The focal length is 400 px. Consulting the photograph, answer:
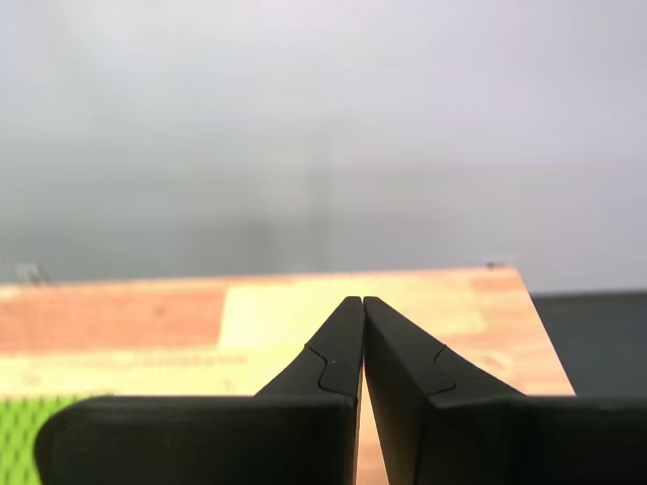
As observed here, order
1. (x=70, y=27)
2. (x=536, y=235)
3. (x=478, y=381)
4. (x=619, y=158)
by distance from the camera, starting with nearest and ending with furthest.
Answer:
(x=478, y=381), (x=70, y=27), (x=619, y=158), (x=536, y=235)

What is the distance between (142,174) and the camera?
100.7cm

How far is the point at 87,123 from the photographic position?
2.953 ft

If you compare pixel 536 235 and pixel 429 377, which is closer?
pixel 429 377

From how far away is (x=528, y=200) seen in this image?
1.097 meters

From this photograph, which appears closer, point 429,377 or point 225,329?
point 429,377

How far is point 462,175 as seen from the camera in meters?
1.036

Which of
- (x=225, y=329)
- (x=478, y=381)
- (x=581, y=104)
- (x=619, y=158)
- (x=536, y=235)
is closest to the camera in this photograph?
(x=478, y=381)

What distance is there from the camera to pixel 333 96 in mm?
874

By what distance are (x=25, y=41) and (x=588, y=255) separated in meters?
1.564

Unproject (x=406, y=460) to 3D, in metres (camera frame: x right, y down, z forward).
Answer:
(0.013, 0.038, 0.069)

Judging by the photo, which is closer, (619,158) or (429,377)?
(429,377)

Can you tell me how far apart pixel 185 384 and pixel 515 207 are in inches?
39.53

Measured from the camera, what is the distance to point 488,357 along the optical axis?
423mm

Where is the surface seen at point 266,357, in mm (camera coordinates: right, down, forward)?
(-68, 123, 425)

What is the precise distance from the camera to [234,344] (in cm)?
43.6

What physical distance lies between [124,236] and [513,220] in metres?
1.130

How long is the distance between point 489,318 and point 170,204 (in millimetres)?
901

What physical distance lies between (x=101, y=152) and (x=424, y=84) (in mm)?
770

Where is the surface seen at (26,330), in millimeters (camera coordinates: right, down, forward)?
(-343, 100, 447)

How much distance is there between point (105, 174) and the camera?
100.2cm

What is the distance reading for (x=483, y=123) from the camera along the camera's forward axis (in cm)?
92.8

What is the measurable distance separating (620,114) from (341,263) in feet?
2.666
